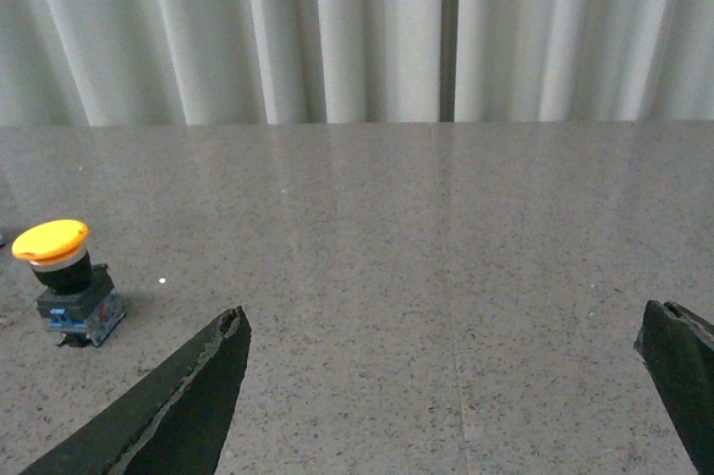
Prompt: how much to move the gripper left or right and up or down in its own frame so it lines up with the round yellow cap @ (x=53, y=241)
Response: Left by 0.206 metres / down by 0.087 metres

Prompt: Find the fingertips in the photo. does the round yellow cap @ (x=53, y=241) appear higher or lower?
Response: Higher

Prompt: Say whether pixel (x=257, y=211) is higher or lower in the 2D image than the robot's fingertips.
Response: Higher

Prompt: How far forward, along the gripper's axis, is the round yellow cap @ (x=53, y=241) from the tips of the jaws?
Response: 0.158 metres

